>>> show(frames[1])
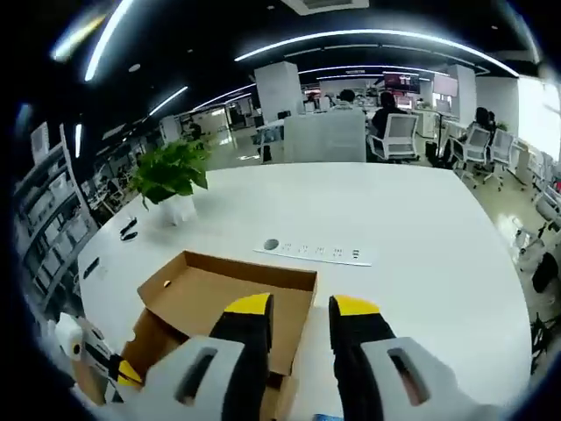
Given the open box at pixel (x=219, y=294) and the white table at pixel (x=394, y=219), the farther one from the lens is the white table.
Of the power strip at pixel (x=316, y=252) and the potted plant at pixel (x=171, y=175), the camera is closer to the power strip.
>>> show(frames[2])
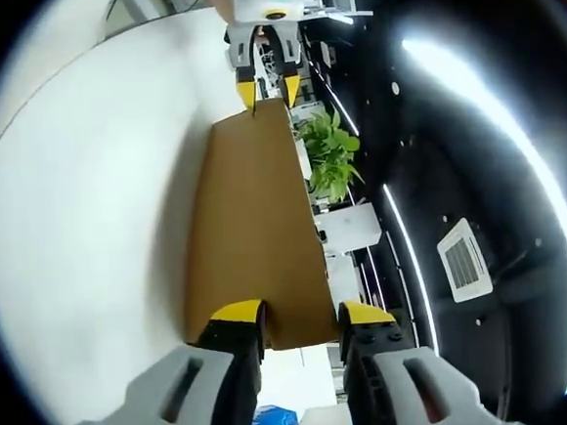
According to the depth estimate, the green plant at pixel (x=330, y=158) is 72.7cm from the camera.
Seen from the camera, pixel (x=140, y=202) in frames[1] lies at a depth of 103.0cm.
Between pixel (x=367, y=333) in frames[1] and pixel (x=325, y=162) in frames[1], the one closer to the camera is pixel (x=367, y=333) in frames[1].
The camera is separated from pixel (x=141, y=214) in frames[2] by 12.0cm.
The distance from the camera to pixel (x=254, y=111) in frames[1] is 466.5cm.
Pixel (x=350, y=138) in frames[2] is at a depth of 71.3cm.
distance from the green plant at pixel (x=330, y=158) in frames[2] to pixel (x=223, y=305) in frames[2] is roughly 68.9cm
